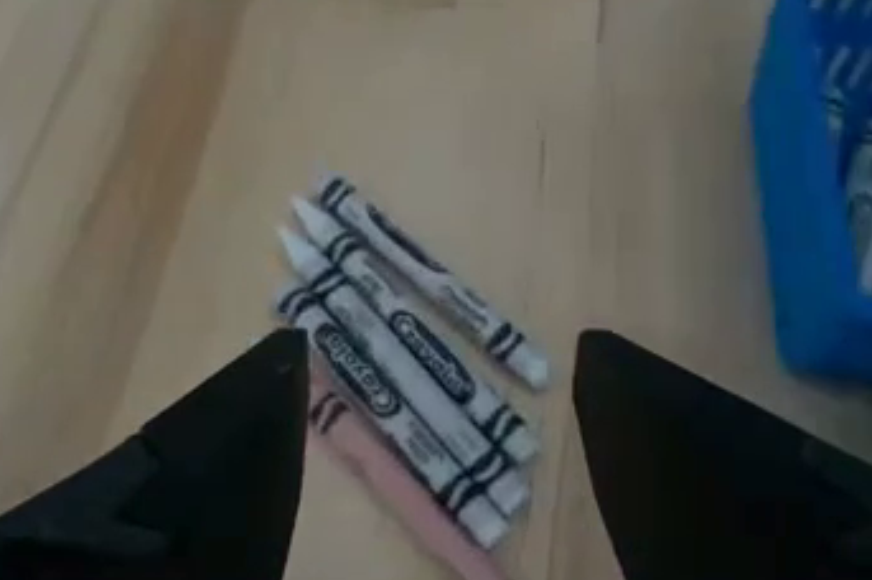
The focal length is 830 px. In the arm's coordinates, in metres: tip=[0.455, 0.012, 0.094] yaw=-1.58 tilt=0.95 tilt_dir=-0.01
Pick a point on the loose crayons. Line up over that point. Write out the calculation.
Loose crayons: pixel (408, 337)
Going straight down, the gripper lands at: (424, 541)
Gap right in the image ≈ -0.002 m
Gap up in the image ≈ 0.047 m
Image right, in the arm's axes = (cos(yaw), sin(yaw)) = (cos(-1.58), sin(-1.58)) = (-0.009, -1.000)
Image up, in the arm's axes = (-sin(yaw), cos(yaw)) = (1.000, -0.009)
Move = gap right · image right + gap up · image up = -0.002 · (-0.009, -1.000) + 0.047 · (1.000, -0.009) = (0.047, 0.002) m
Goal = tip + move = (0.455, 0.012) + (0.047, 0.002) = (0.502, 0.014) m
Distance to move = √(0.047² + 0.002²) = 0.047 m
Lined up before moving (within 0.02 m)? 0.047 ≥ 0.02, so no
